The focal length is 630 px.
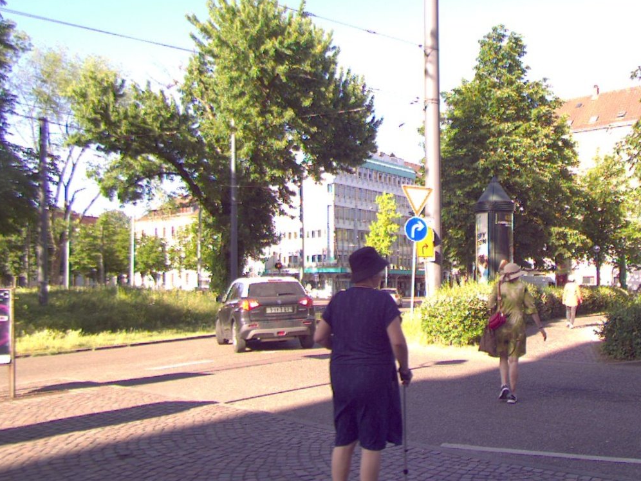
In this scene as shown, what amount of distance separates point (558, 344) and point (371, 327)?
385 inches

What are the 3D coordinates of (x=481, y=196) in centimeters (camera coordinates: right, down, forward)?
(619, -165, 2389)

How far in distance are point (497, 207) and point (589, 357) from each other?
13.5 m

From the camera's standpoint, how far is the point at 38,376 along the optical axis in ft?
31.7

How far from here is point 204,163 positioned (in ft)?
133

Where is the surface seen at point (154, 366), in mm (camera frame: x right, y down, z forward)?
(-2726, 2027, 11000)

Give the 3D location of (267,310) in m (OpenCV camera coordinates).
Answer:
(-1.06, 1.39, 13.32)

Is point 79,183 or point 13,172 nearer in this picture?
point 13,172

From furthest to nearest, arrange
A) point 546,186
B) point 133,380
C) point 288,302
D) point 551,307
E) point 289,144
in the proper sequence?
point 289,144 > point 546,186 > point 551,307 > point 288,302 > point 133,380

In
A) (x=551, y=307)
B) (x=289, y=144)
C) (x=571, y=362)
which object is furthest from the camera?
(x=289, y=144)

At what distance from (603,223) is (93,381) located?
1564 inches

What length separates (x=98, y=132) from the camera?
37.4 metres

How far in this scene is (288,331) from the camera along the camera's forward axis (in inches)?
537

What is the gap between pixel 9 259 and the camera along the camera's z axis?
257 ft

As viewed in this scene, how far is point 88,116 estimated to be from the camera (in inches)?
1442

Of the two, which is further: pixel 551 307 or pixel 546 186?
pixel 546 186

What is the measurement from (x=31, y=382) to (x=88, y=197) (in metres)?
53.9

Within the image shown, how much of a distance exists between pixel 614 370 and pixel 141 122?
3347cm

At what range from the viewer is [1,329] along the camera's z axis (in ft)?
26.7

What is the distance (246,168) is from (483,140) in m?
16.1

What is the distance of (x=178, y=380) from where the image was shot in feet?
29.9

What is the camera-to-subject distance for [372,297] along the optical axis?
3.68m

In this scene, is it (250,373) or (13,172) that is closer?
(250,373)
